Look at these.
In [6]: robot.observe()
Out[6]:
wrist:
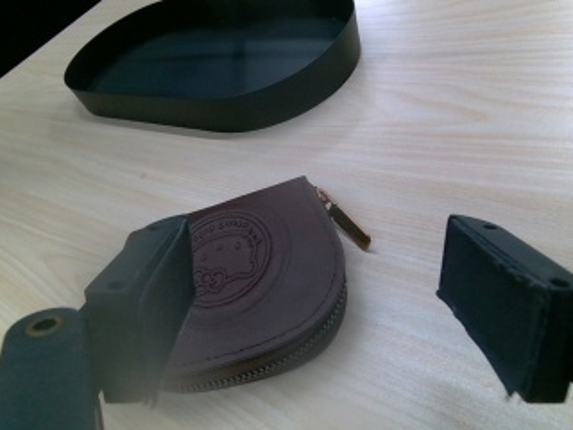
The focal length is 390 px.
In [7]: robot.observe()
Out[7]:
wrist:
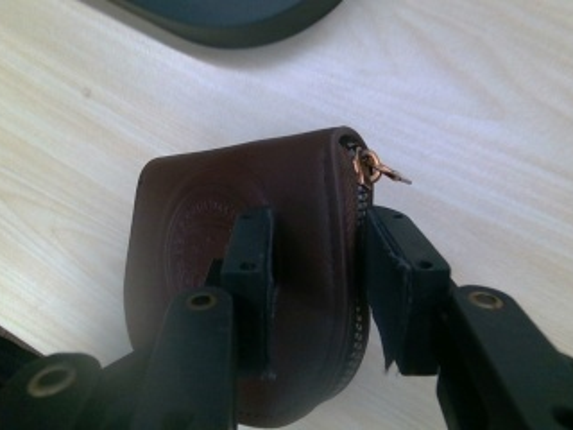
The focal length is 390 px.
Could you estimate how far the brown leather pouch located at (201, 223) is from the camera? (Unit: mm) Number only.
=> 142
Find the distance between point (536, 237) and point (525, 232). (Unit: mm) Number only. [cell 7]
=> 6
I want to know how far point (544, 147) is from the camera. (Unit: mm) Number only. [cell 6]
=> 191
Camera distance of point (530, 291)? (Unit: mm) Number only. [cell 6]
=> 68
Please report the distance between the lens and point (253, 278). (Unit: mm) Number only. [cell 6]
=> 162
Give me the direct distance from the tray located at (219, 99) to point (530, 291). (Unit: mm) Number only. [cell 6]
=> 223
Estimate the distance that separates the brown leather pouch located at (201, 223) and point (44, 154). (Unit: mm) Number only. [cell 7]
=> 142
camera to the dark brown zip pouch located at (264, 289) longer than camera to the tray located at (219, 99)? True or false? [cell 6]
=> False.
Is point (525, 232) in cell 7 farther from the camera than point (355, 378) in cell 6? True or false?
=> True.
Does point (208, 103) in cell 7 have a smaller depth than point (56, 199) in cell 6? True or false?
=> True.
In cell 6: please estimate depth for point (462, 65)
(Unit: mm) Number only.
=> 247
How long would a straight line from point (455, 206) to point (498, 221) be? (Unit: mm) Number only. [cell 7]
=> 22
